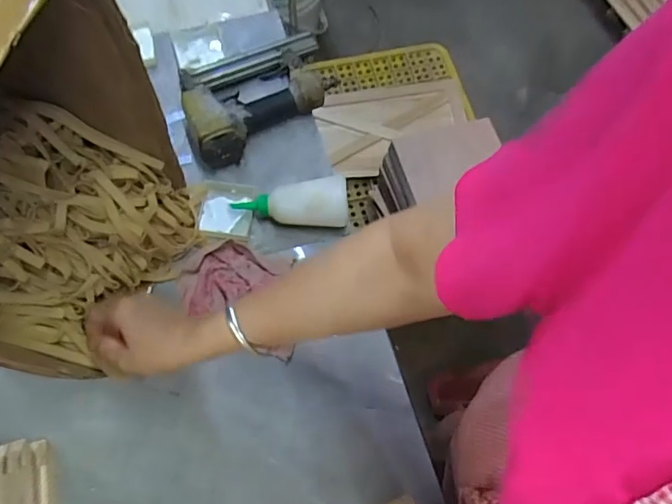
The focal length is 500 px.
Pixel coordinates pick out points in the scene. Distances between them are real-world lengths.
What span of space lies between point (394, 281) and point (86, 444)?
42.3 cm

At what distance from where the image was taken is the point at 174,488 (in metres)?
0.555

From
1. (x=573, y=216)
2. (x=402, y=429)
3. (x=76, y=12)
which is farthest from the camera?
(x=402, y=429)

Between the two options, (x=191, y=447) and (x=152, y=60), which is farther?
(x=152, y=60)

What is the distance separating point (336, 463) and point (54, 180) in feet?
1.469

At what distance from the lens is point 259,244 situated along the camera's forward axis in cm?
65.3

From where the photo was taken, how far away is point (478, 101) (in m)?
1.531

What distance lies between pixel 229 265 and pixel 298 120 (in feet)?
0.760

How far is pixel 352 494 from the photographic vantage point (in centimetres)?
56.2

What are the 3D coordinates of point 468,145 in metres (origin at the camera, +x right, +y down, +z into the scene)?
(0.220, -0.178, 0.846)

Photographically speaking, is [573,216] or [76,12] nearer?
[573,216]

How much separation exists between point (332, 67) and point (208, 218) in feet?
2.315

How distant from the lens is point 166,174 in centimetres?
61.2

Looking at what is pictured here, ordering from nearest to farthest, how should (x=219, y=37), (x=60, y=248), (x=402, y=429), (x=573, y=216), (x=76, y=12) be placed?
(x=573, y=216) → (x=76, y=12) → (x=60, y=248) → (x=402, y=429) → (x=219, y=37)

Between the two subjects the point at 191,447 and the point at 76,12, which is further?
the point at 191,447

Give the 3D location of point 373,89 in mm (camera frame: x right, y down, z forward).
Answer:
(89, -390, 1202)

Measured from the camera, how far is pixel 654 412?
7.03 inches

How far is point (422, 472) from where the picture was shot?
1.859 feet

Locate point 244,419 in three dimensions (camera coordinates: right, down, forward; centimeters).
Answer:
(-10.9, 19.8, 58.4)

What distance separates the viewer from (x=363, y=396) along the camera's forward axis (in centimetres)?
60.3

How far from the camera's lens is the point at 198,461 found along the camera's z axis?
564mm

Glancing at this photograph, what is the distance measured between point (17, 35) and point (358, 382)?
48.3 centimetres

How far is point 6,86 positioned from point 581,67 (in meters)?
1.566
